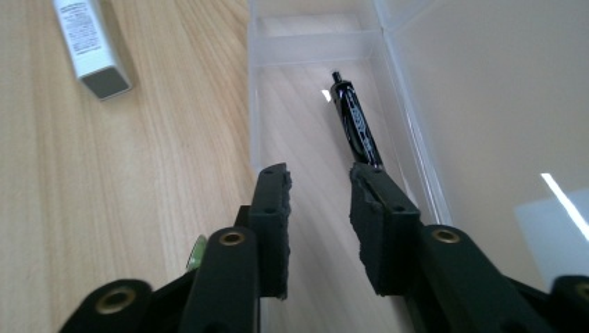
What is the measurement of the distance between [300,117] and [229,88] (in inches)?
1.73

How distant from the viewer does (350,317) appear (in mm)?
119

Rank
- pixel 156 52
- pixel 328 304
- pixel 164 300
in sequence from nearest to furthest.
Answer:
pixel 164 300, pixel 328 304, pixel 156 52

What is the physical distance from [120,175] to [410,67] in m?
0.16

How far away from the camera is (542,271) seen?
106 millimetres

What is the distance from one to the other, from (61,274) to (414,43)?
0.680 feet

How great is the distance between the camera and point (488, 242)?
0.13m

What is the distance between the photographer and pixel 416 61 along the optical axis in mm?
170

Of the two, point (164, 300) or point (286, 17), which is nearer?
point (164, 300)

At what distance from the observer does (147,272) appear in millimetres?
126

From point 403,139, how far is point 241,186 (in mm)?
84

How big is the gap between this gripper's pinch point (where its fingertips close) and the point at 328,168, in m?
0.04

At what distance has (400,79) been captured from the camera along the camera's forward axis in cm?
16.9

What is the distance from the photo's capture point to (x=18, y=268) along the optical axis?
127 mm

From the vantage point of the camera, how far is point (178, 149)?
15.2 cm

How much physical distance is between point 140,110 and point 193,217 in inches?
2.74

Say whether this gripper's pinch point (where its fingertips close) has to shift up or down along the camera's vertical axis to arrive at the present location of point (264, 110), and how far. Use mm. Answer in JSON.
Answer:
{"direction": "up", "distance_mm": 36}

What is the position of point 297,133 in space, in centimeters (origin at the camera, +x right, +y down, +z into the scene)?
(0.2, -1.7, 15.5)

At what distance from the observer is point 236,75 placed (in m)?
0.17

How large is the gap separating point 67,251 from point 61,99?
87 mm

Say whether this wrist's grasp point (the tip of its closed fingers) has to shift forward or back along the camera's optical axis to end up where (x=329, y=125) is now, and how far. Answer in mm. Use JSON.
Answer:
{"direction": "forward", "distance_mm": 44}

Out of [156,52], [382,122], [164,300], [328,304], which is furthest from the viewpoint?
[156,52]

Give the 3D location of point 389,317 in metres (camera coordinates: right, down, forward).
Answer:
(0.038, 0.060, 0.119)

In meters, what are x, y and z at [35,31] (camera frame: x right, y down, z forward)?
(-0.162, -0.085, 0.188)

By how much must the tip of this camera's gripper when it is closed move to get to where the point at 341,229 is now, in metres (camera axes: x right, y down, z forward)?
(0.012, 0.022, 0.021)

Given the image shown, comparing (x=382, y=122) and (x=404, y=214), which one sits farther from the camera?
(x=382, y=122)

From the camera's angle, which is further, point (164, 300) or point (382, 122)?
point (382, 122)
